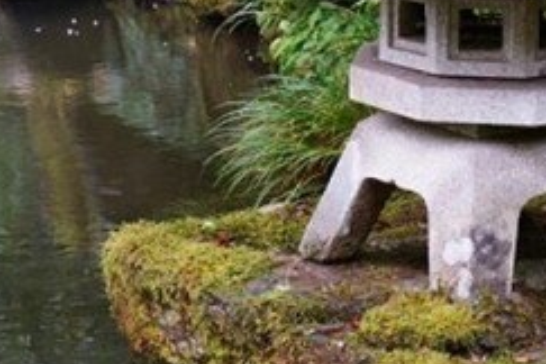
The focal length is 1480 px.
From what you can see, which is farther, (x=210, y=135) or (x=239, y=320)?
(x=210, y=135)

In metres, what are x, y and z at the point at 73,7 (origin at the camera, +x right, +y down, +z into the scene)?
(-2.02, -1.76, 14.89)

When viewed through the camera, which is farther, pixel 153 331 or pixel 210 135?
pixel 210 135

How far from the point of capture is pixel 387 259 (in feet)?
20.7

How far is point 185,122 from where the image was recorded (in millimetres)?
10605

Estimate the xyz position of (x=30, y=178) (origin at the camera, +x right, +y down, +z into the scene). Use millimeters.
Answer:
(-1508, -21, 9218)

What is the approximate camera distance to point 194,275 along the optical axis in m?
6.10

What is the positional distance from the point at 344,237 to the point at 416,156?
570mm

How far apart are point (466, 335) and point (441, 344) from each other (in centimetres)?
10

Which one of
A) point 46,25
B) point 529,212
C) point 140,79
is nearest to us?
point 529,212

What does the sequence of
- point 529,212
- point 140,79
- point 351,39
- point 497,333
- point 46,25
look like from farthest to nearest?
point 46,25
point 140,79
point 351,39
point 529,212
point 497,333

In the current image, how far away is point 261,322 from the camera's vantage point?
5722 mm

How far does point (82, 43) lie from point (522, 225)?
287 inches

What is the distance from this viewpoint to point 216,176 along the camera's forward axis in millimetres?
9225

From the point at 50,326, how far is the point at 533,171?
2.55 meters

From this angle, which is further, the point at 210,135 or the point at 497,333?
the point at 210,135

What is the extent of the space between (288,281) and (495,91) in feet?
3.84

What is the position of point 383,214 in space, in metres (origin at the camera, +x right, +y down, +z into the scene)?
(0.52, 0.15, 6.96)

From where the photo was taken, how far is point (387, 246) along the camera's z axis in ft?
21.2

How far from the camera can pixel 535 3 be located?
5552 millimetres

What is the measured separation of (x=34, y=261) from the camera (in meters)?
7.84

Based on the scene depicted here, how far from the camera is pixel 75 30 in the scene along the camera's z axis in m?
13.8

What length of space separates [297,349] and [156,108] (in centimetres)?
561
